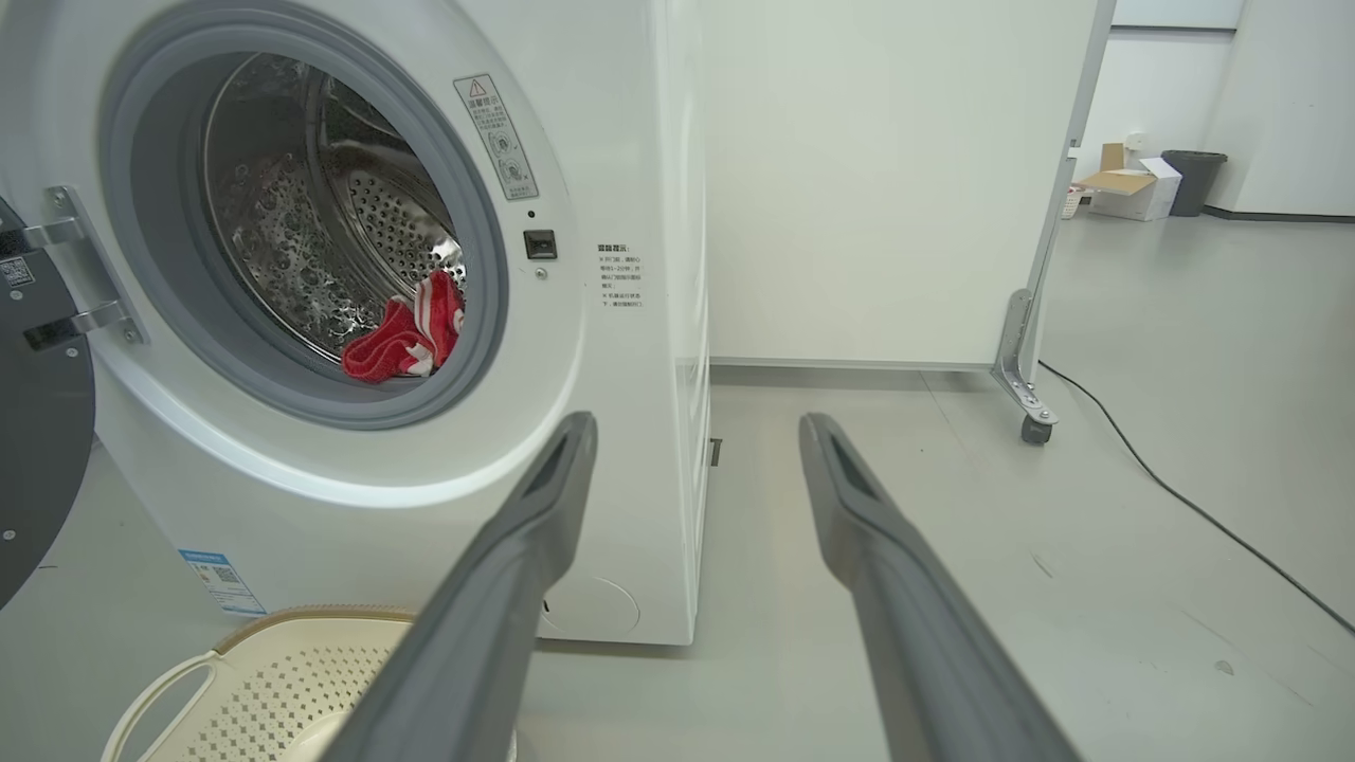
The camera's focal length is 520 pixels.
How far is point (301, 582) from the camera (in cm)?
54.9
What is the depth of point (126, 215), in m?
0.378
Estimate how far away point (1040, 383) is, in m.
1.051
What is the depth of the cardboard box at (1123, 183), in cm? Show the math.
Physical size ~ 37.2 cm
Endpoints: (1095, 173), (1172, 202)
Size in the image = sqrt((1172 - 1095)**2 + (202 - 173)**2) = 82 px
Depth = focal length * physical size / size in the image = 520 * 37.2 / 82 = 235.9 cm
